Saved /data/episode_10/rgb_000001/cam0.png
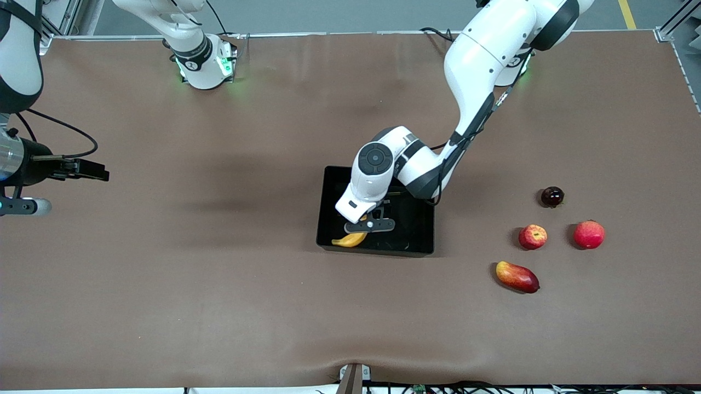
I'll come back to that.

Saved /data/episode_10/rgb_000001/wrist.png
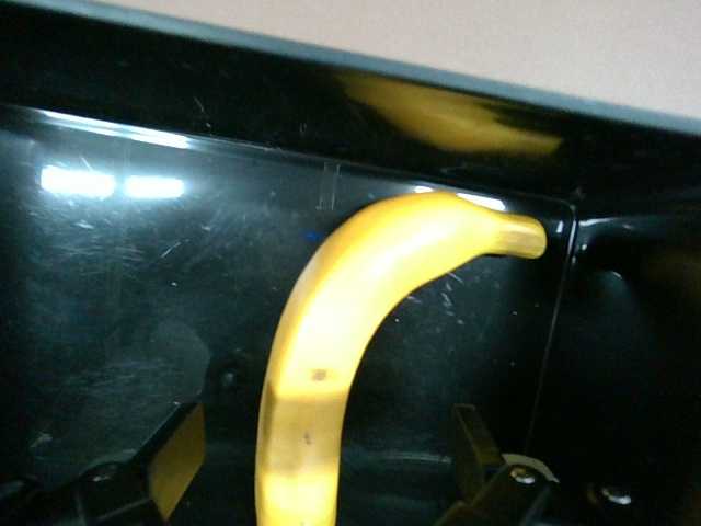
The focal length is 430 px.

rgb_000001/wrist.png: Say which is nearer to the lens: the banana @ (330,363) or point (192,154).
It looks like the banana @ (330,363) is nearer.
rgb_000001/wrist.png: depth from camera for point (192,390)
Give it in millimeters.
I'd estimate 199 mm.
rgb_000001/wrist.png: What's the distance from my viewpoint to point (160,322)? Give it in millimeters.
Its depth is about 194 mm.
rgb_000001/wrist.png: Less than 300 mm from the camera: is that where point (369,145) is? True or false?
True
